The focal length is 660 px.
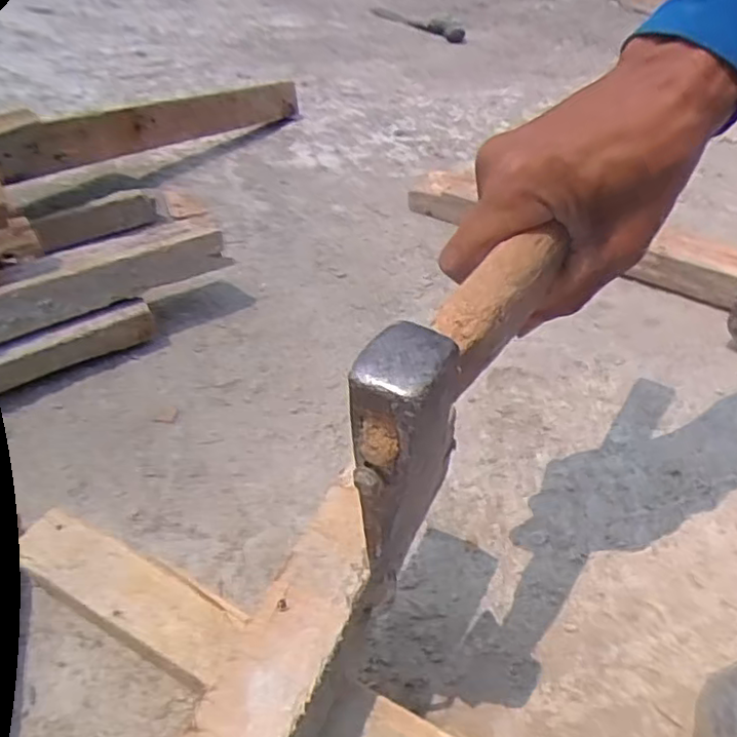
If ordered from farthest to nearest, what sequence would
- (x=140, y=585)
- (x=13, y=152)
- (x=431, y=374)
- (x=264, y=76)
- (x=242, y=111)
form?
(x=264, y=76)
(x=242, y=111)
(x=13, y=152)
(x=140, y=585)
(x=431, y=374)

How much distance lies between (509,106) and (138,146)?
2.225 feet

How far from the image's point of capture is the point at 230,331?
0.60 meters

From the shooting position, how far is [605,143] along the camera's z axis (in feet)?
0.89

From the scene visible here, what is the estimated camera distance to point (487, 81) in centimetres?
127.0

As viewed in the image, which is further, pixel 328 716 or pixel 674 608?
pixel 674 608

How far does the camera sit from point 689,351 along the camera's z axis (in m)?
0.63

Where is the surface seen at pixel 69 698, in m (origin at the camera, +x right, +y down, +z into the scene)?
(-0.156, 0.172, 0.346)

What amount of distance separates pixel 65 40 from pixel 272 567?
4.383 feet

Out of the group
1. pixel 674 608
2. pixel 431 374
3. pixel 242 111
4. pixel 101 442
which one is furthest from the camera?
pixel 242 111

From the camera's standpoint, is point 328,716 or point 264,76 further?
point 264,76

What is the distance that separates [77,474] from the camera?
45.6cm

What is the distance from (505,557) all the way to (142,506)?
241 millimetres

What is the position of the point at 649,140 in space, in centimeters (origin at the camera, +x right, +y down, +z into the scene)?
(11.5, -9.3, 27.2)

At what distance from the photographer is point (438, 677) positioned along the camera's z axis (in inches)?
14.39

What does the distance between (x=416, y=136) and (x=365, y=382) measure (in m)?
0.88

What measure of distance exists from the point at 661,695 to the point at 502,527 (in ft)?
0.43

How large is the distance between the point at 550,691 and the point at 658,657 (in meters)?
0.07

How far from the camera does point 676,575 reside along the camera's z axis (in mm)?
432

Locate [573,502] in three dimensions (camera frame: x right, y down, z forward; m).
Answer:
(0.147, 0.096, 0.476)

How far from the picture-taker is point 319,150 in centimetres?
95.8

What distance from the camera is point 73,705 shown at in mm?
344

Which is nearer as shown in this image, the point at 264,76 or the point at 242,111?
the point at 242,111
